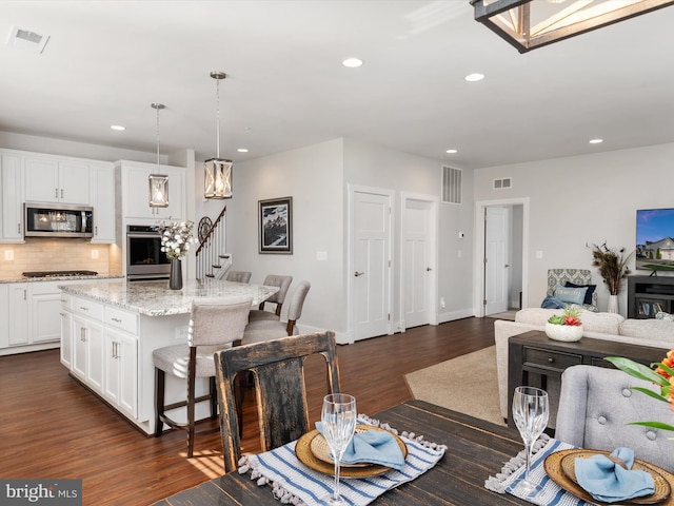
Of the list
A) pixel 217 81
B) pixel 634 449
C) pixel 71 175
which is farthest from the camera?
pixel 71 175

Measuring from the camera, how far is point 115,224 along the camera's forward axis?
20.6 ft

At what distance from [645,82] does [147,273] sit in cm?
625

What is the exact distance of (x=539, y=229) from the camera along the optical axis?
7.35 metres

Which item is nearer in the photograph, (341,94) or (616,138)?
(341,94)

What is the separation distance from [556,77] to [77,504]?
14.6 feet

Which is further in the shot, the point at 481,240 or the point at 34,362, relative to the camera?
the point at 481,240

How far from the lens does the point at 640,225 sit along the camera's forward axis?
6203 mm

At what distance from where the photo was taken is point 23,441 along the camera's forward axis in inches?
115

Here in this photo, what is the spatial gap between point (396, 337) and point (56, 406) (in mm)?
4186

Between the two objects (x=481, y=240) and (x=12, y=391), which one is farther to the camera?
(x=481, y=240)

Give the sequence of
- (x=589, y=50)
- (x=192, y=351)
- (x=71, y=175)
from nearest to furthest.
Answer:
1. (x=192, y=351)
2. (x=589, y=50)
3. (x=71, y=175)

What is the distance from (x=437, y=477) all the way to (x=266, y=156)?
6.47m

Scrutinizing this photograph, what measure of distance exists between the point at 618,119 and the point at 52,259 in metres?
7.38

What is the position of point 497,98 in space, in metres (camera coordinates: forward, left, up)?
(4.24, -1.56, 1.50)

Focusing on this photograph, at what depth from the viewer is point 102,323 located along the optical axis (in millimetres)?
3457

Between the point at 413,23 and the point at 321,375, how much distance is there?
3234 mm

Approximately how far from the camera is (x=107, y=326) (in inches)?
133

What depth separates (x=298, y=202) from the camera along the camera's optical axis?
21.1ft

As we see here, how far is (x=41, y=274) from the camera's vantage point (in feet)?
19.0

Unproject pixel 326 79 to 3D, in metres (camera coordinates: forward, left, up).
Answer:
(3.75, 0.09, 1.49)

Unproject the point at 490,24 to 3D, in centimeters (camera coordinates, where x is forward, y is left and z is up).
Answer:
(97, -34, 51)

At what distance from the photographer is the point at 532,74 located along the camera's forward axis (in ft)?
11.9
